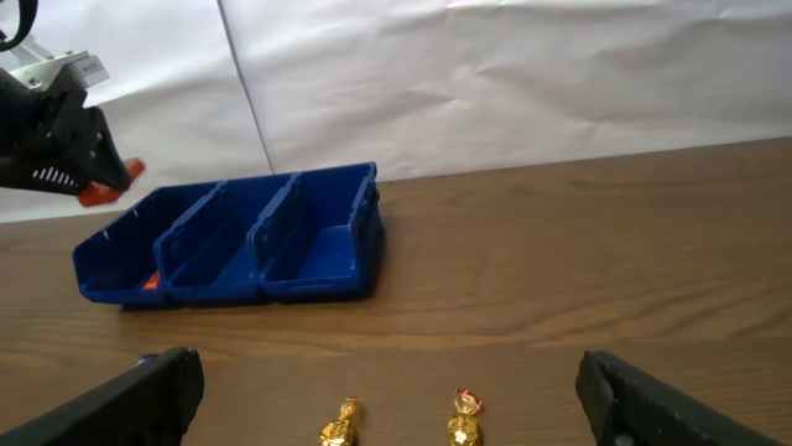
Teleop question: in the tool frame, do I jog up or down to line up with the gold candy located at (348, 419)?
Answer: down
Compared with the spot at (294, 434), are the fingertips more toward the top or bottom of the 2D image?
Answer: top
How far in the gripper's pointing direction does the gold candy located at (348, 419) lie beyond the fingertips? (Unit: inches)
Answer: 4.0 in
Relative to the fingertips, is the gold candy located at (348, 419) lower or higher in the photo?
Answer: lower
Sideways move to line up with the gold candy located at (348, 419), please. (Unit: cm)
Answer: left: 3.3 cm
